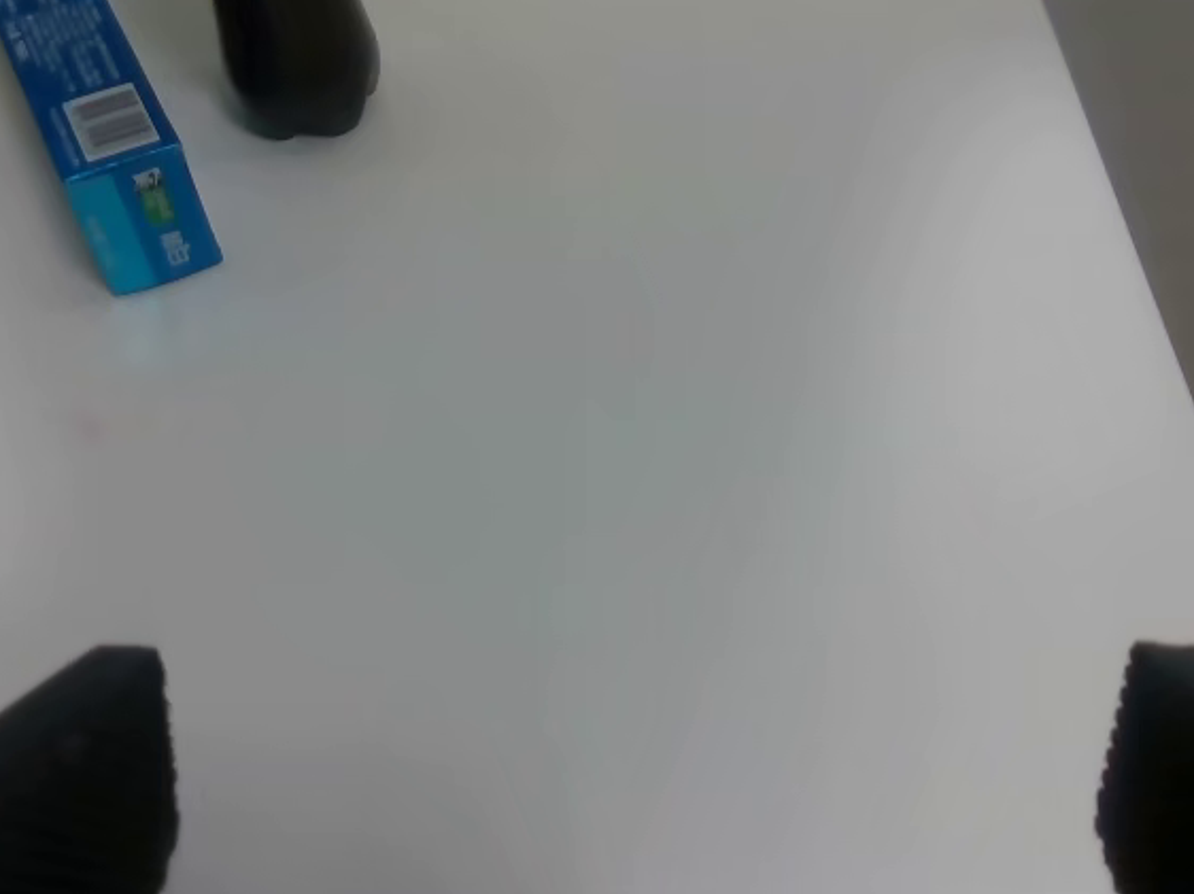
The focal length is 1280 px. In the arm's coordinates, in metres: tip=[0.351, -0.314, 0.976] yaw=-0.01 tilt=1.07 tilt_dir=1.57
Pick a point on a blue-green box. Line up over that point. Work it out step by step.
Blue-green box: at (86, 105)
Going straight down, the gripper lands: below the image
Offset right in the image: about -0.189 m
Offset up in the image: about 0.318 m
Image right, in the arm's axes = (cos(yaw), sin(yaw)) = (cos(-0.01), sin(-0.01)) = (1.000, -0.010)
Image up, in the arm's axes = (-sin(yaw), cos(yaw)) = (0.010, 1.000)
Move = offset right * image right + offset up * image up = -0.189 * (1.000, -0.010) + 0.318 * (0.010, 1.000) = (-0.186, 0.320) m
Goal = tip + move = (0.351, -0.314) + (-0.186, 0.320) = (0.165, 0.006) m
Distance to move = sqrt((-0.186)^2 + 0.320^2) = 0.370 m
Lined up before moving (within 0.02 m)? 0.370 >= 0.02, so no
